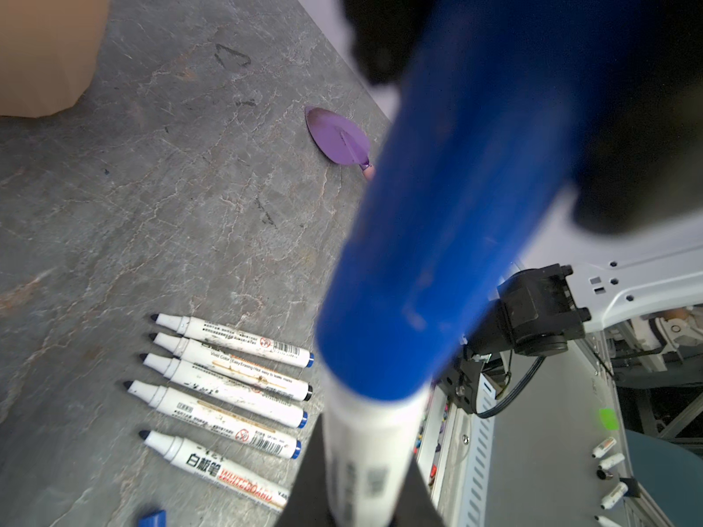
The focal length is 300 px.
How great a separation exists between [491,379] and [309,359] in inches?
12.16

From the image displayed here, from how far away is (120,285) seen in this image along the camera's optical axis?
0.20m

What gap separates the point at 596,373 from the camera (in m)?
0.69

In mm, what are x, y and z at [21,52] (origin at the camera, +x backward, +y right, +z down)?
(-159, -179, -107)

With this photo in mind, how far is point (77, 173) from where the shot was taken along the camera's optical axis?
0.21m

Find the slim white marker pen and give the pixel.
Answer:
[364, 451]

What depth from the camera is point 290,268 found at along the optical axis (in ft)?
0.95

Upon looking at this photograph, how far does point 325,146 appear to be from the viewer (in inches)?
14.91

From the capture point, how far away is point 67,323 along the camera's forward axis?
17.9cm

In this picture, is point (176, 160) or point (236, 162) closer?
point (176, 160)

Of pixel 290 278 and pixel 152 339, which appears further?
pixel 290 278

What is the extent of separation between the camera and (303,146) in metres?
0.37

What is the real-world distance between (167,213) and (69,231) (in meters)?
0.06

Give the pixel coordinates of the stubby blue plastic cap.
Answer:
[449,218]

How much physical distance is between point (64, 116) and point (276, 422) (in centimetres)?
26.7

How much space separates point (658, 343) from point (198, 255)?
1.33m

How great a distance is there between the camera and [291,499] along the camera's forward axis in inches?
2.66

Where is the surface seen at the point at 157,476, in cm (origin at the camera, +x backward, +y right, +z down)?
(-17.9, -11.6, 11.9)

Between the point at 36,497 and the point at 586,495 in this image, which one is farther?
the point at 586,495
